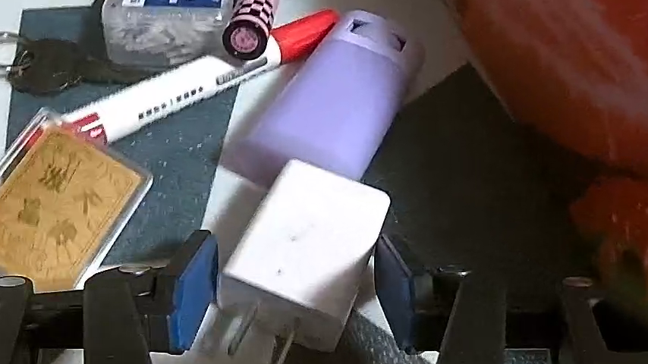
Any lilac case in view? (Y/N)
Y
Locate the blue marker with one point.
I don't see a blue marker.
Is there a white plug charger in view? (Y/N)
Y
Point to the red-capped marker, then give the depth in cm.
(199, 83), 20.8cm
